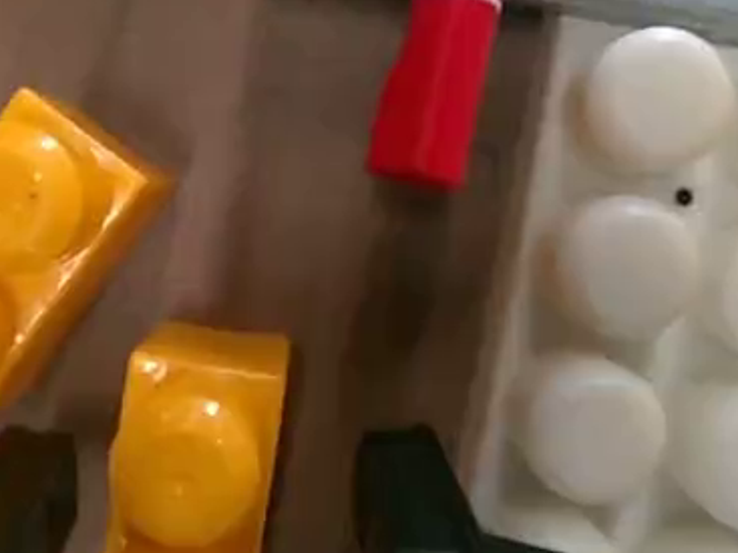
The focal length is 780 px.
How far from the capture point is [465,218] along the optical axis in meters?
0.185

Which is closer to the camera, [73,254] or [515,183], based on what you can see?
[73,254]

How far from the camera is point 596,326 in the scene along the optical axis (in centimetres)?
15.3

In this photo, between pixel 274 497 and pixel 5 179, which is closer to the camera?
pixel 5 179

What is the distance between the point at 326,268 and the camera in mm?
184

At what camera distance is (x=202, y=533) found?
133mm

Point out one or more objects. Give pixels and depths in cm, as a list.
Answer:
- yellow block (192, 489): 13.2 cm

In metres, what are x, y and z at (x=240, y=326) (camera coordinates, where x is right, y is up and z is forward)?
(-0.031, -0.012, 0.184)

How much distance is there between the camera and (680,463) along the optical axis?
0.159 meters

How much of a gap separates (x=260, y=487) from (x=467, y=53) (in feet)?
0.279

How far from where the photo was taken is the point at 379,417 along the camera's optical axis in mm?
189

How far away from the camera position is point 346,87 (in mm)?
180

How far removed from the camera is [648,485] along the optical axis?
16.2 cm

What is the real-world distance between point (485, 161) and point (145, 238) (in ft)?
0.268

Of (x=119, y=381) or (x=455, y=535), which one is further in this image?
(x=119, y=381)

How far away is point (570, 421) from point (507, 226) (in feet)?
0.163

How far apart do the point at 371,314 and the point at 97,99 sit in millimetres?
82

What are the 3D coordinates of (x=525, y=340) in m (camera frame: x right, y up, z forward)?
(0.031, -0.013, 0.163)
